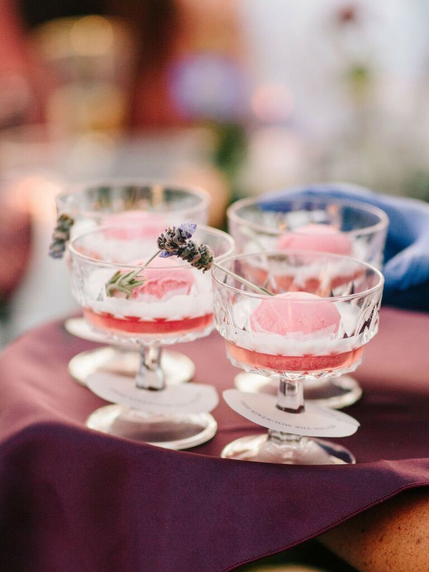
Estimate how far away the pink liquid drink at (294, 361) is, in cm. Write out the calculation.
Edges: (229, 357), (359, 361)
Actual size ~ 6.6 cm
Size in pixels = sqrt((359 - 229)**2 + (361 - 357)**2) = 130 px
Focal length ~ 1440 px
Distance = focal length * actual size / size in pixels = 1440 * 6.6 / 130 = 73.1 cm
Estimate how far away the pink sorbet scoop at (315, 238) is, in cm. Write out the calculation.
Edges: (278, 238), (352, 244)
Actual size ~ 4.4 cm
Size in pixels = sqrt((352 - 278)**2 + (244 - 238)**2) = 74 px
Distance = focal length * actual size / size in pixels = 1440 * 4.4 / 74 = 85.6 cm
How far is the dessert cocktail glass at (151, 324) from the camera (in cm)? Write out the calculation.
Edges: (141, 223), (165, 448)
Actual size ~ 12.3 cm
Size in pixels = sqrt((165 - 141)**2 + (448 - 223)**2) = 226 px
Distance = focal length * actual size / size in pixels = 1440 * 12.3 / 226 = 78.4 cm
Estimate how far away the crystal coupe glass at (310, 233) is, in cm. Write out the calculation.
Edges: (311, 195), (311, 401)
Actual size ~ 12.5 cm
Size in pixels = 401 - 195 = 206 px
Distance = focal length * actual size / size in pixels = 1440 * 12.5 / 206 = 87.4 cm
